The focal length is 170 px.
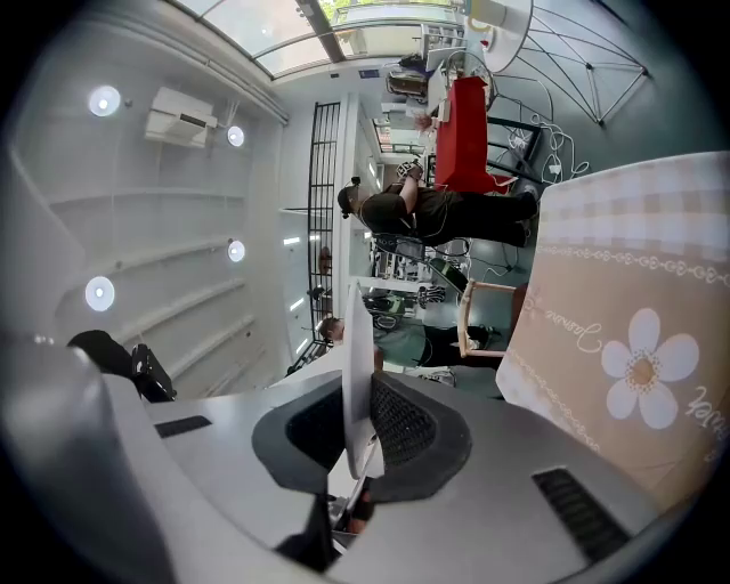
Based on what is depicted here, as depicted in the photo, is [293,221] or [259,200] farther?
[293,221]

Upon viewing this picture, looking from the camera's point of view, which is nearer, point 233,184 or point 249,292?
point 233,184

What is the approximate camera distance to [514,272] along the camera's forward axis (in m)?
1.21

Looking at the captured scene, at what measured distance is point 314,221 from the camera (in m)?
4.91

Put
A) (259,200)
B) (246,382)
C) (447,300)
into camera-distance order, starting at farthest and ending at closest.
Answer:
(246,382) > (259,200) > (447,300)

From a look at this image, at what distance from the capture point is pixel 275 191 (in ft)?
15.28

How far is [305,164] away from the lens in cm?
433.0

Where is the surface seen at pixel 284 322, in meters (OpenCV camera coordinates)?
(-3.182, 1.345, 6.265)

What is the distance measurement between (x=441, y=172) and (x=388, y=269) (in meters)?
3.71

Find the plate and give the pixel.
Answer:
(358, 332)

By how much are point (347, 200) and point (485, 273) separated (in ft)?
5.46

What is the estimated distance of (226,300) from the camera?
477.3cm

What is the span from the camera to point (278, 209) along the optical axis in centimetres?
486.8

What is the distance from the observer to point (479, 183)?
87.3cm

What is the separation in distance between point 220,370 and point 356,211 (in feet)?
21.82

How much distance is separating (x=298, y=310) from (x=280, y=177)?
508.9 centimetres

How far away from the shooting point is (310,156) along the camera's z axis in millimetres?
4076

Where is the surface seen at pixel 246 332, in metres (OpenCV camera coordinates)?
(-4.389, 1.650, 5.508)
